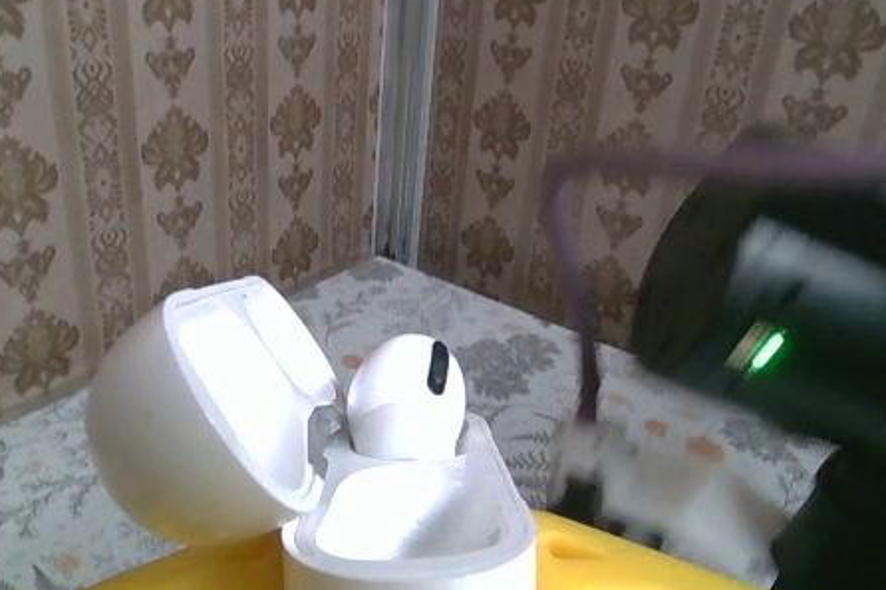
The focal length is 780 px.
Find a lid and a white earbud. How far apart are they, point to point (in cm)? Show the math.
Lid: at (203, 400), depth: about 5.6 cm
White earbud: at (408, 396), depth: about 9.2 cm
Difference in the image plane: about 1.6 cm
Depth difference = 9.2 - 5.6 = 3.6 cm
Straight-line distance = sqrt(difference in the image plane^2 + depth difference^2) = sqrt(1.6^2 + 3.6^2) = 3.9 cm
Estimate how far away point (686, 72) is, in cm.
66.3
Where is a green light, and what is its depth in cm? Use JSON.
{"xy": [773, 342], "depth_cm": 17.3}
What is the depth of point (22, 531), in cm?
46.7
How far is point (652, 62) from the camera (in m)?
0.68
